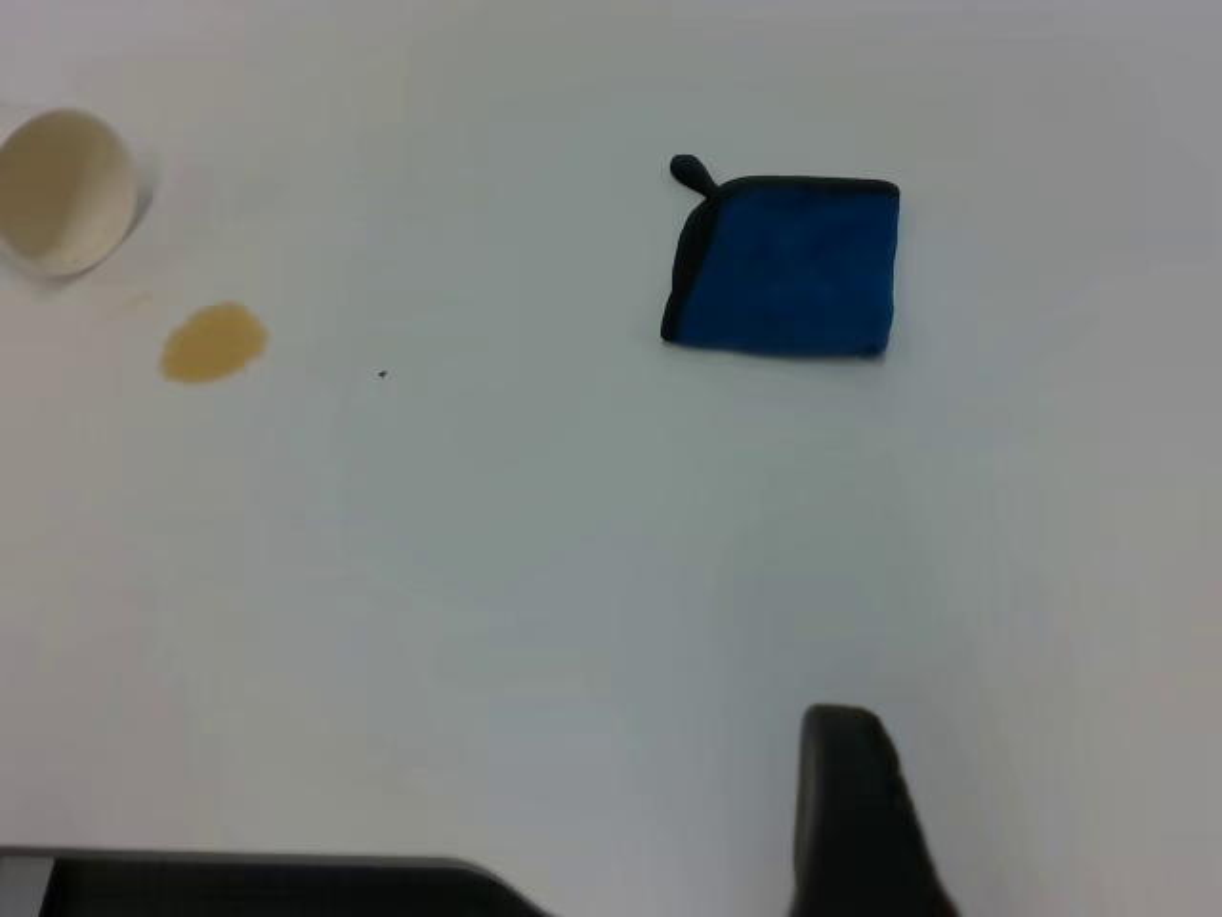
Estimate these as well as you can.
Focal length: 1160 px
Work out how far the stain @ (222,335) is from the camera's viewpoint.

about 62.0 cm

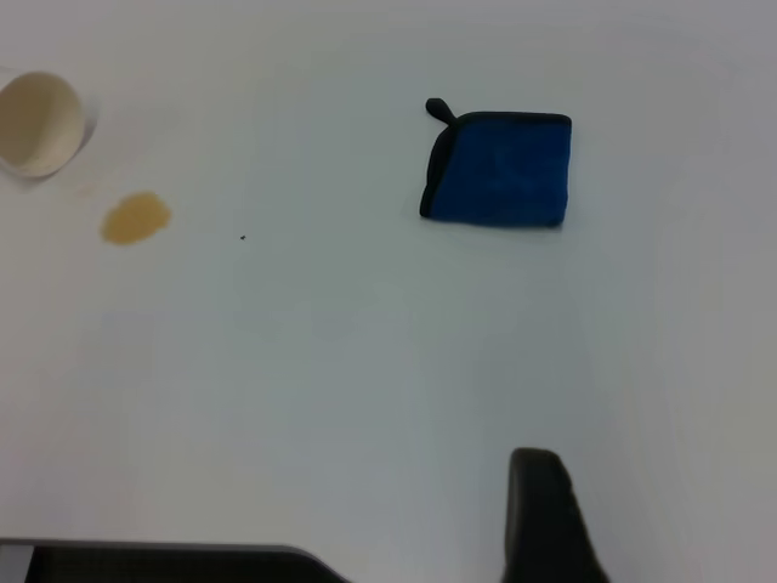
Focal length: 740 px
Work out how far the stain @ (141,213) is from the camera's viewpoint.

about 62.0 cm

